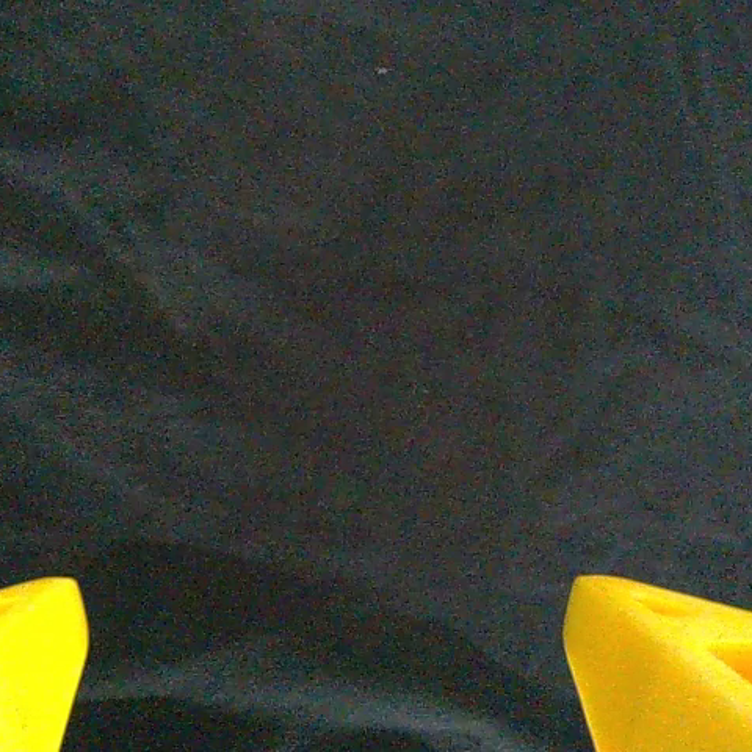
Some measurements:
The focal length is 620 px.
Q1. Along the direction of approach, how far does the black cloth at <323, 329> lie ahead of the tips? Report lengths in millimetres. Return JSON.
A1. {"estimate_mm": 100}

